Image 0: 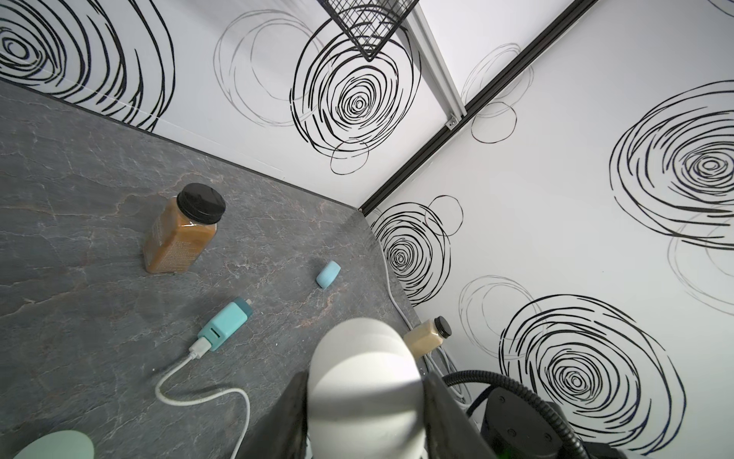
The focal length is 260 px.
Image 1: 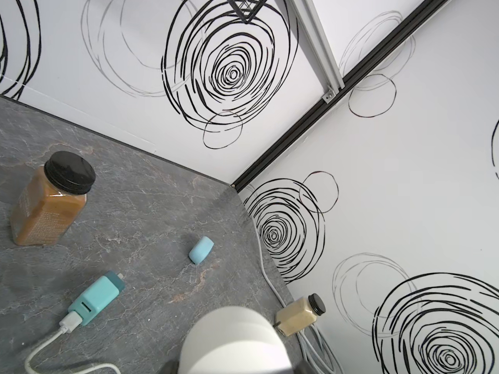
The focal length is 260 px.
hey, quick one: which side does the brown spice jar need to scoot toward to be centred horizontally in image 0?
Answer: right
